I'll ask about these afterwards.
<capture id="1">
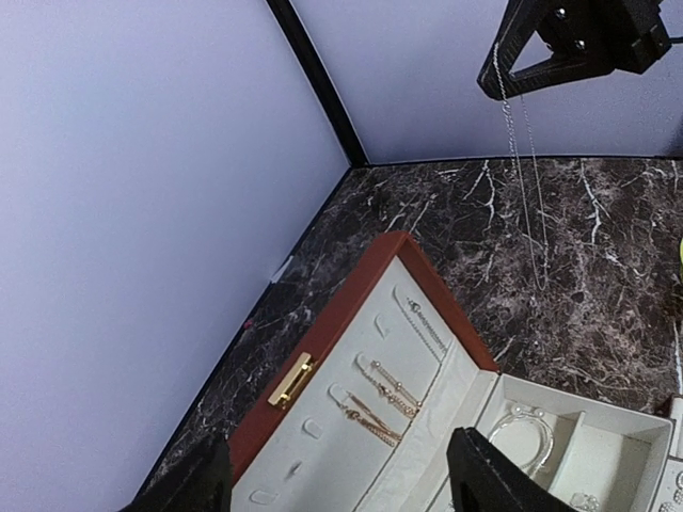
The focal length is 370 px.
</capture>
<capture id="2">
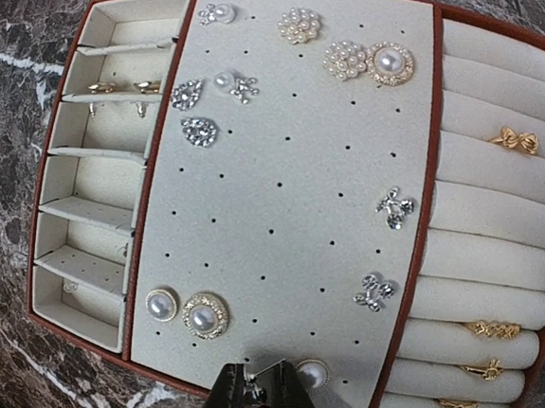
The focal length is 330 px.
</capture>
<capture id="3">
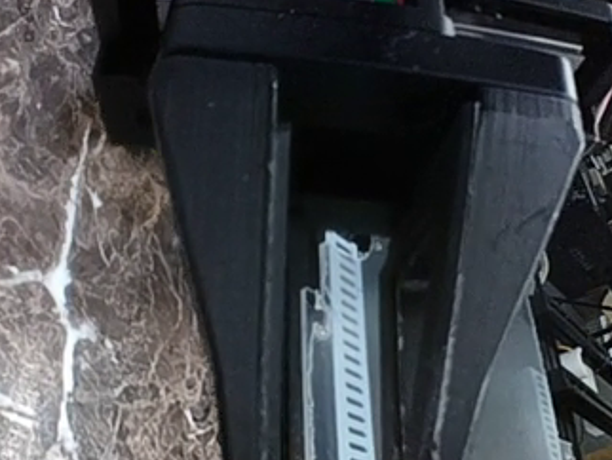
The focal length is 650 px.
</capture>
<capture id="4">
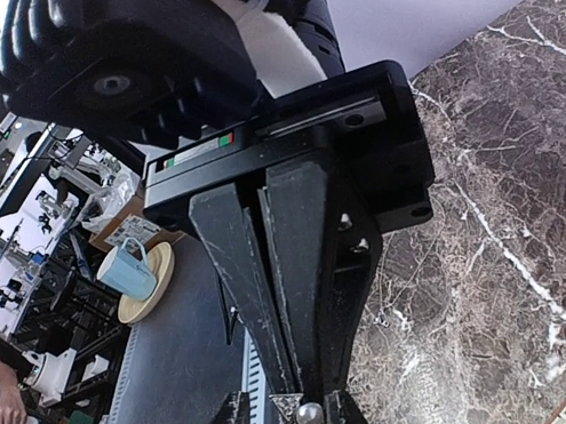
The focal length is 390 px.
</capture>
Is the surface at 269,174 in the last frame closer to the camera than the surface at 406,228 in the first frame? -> yes
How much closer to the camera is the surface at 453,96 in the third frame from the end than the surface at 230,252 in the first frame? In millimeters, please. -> 490 millimeters
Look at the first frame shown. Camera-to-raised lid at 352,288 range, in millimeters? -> 215 millimeters
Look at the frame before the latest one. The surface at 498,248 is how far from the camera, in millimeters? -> 99 millimeters
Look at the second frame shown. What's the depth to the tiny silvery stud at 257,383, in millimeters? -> 79 millimeters
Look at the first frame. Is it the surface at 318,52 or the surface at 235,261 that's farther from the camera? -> the surface at 318,52
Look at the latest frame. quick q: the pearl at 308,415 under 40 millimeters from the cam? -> no
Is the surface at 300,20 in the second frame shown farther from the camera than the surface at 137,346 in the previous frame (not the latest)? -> no
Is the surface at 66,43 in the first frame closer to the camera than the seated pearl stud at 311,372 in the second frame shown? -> no
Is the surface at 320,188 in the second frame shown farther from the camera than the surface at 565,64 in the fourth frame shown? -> no
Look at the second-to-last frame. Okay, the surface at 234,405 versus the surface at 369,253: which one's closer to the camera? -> the surface at 234,405
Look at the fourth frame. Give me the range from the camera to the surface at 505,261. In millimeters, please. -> 294 millimeters
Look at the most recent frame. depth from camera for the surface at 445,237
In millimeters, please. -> 358 millimeters
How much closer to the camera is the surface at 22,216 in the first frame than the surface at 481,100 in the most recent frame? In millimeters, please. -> 105 millimeters
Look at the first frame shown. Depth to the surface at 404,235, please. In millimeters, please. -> 224 millimeters
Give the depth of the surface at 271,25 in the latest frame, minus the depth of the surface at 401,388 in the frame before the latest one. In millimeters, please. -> -25 millimeters
